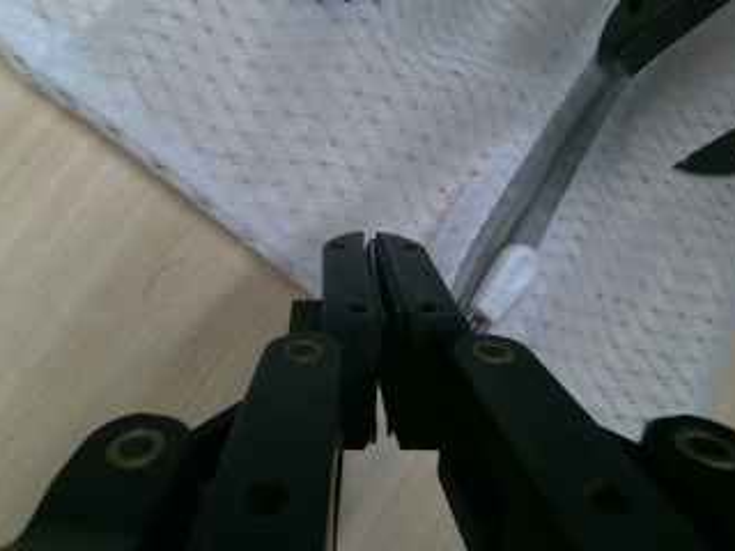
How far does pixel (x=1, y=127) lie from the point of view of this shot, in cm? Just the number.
10.8

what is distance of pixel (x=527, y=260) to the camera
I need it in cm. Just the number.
13.3

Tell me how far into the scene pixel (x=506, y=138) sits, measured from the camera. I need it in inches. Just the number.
5.7

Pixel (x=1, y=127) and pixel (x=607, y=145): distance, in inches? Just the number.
6.4

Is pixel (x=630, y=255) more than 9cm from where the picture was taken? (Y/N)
Y

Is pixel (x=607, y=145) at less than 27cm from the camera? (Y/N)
Y

